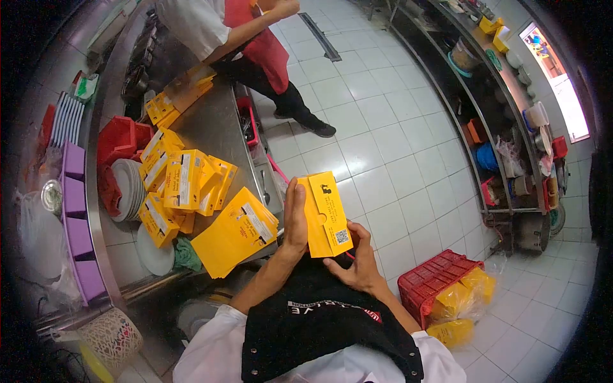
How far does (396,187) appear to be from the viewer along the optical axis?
1434 mm

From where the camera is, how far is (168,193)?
1.402 ft

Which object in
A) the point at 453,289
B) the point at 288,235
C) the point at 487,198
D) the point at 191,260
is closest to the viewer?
the point at 288,235

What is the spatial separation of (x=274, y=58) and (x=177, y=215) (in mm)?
748

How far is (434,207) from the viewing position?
4.680 ft

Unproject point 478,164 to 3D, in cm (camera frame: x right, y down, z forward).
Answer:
(161.1, -28.6, 129.0)

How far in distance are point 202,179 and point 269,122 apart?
1137 millimetres

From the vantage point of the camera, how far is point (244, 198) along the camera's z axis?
602 millimetres

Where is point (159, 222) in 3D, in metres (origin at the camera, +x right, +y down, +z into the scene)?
(-0.450, 0.082, 0.476)

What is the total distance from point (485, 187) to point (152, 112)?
239.5cm

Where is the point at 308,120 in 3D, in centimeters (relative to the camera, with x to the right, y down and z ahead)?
(1.9, -52.5, 131.1)

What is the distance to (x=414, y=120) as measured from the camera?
4.797 feet

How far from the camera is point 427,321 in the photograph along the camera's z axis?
33.23 inches

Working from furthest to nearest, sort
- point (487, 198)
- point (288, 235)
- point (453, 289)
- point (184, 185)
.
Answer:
point (487, 198) > point (453, 289) > point (184, 185) > point (288, 235)

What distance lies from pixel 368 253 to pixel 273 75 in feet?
2.600

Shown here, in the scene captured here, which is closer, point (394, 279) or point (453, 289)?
point (453, 289)

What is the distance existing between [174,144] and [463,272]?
1.763 m

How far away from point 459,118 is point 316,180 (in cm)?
182.7

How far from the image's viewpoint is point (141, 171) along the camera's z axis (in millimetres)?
489

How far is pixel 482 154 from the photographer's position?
3.991ft

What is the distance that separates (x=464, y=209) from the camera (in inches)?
56.40

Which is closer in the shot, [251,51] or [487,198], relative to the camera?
[251,51]

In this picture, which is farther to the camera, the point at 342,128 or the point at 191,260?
the point at 342,128
